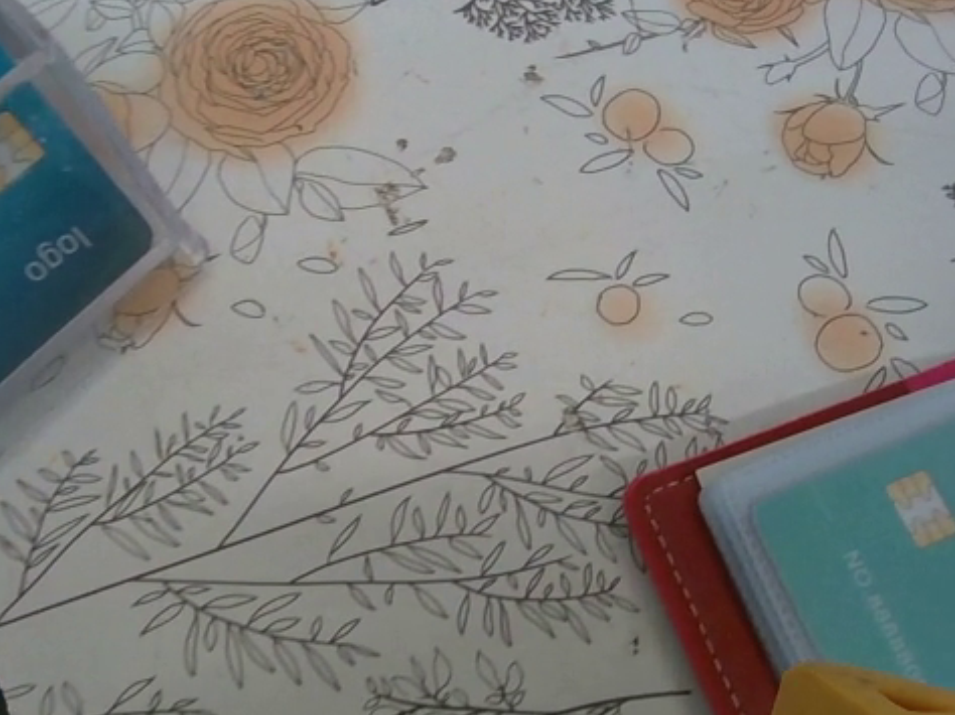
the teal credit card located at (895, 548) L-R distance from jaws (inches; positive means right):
3.2
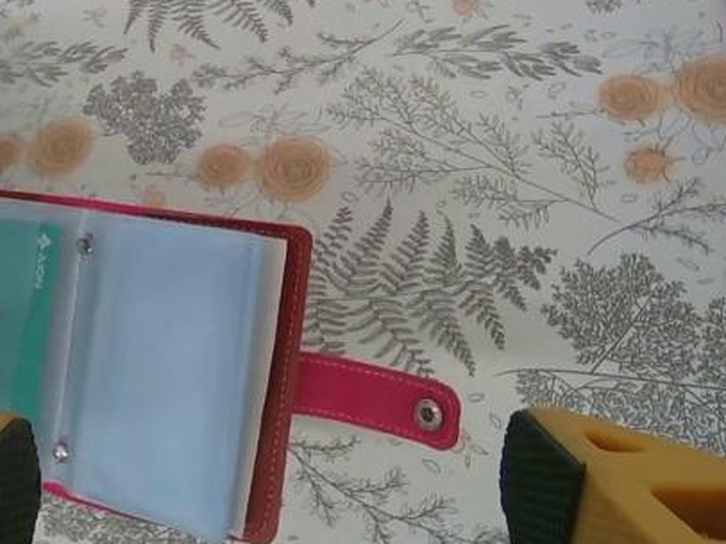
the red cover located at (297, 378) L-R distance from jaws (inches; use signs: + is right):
0.4
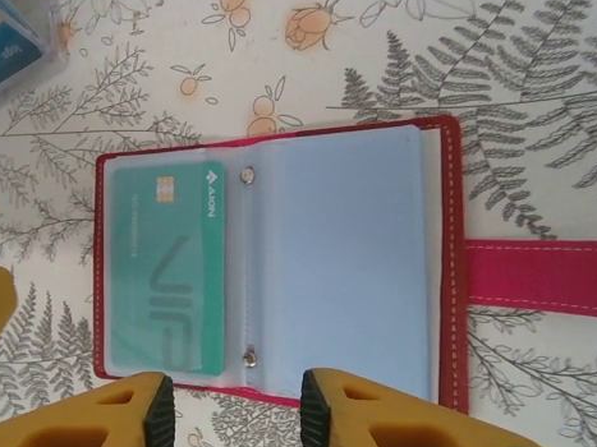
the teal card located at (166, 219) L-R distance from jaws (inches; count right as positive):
-1.2
